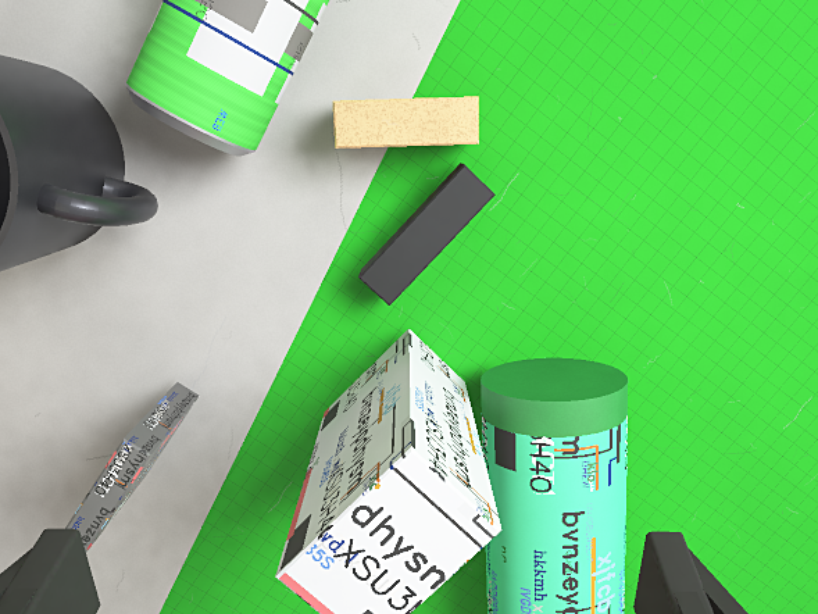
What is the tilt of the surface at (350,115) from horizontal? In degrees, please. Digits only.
0
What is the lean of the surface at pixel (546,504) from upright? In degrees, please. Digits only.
74
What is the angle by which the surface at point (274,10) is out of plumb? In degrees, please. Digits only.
56
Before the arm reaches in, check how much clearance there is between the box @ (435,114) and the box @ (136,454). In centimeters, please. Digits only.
13.1
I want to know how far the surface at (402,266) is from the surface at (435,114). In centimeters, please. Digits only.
6.4
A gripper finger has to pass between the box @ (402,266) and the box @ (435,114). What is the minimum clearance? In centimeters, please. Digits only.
0.8
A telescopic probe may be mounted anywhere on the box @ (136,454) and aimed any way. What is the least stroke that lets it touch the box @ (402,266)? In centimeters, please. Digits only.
9.5
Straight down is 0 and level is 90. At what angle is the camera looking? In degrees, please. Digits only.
12
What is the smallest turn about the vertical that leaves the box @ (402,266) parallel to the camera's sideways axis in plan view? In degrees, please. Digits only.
47
